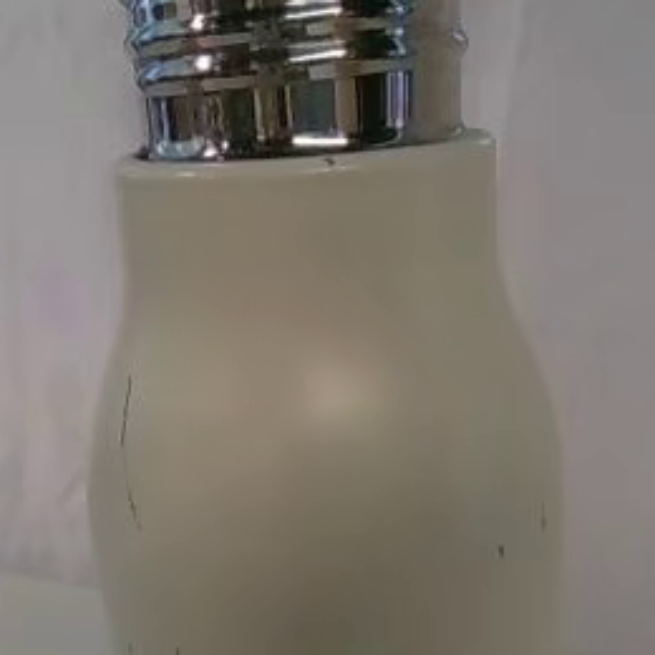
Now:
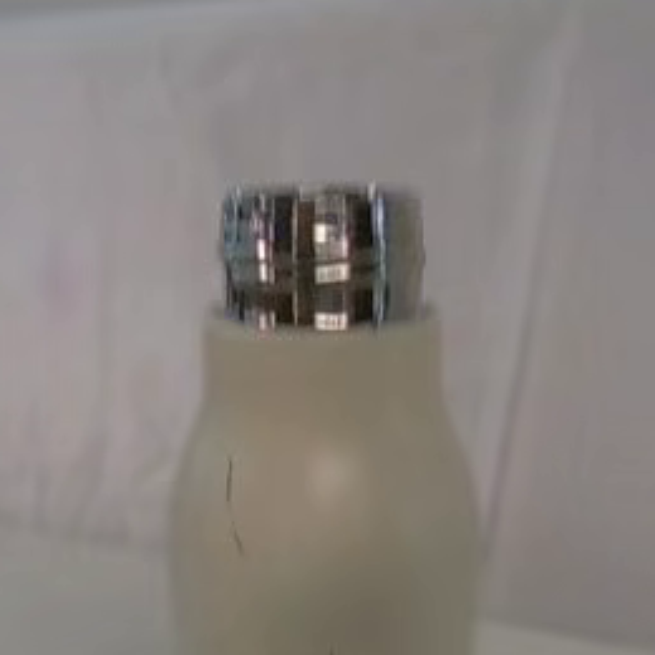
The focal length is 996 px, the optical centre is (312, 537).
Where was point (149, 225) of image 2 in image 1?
[59, 214]
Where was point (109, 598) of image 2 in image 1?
[27, 640]
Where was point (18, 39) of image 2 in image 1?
out of view
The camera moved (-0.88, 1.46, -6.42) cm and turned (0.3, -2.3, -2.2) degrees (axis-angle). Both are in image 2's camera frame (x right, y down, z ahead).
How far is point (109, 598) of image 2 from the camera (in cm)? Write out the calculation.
Same point in image 1: (27, 640)
Lens distortion: small
Corrected for the turn = (27, 640) rotated by (-0.3, 2.3, 2.2) degrees = (66, 634)
Shift in x = 66 - 109 = -43 px
Pixels from centre = 66 - 312 = -246 px
Depth = (focal length * move right - pixels from centre * move ahead) / shift = (996 * (-0.88) - (-246) * (-6.42)) / (-43) = (-876.48 - 1579.32) / (-43) = -2455.8 / (-43) = 57.1 cm
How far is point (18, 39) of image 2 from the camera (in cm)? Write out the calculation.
Same point in image 1: out of view, so can't triangulate
Estimated depth ~ 59.9 cm
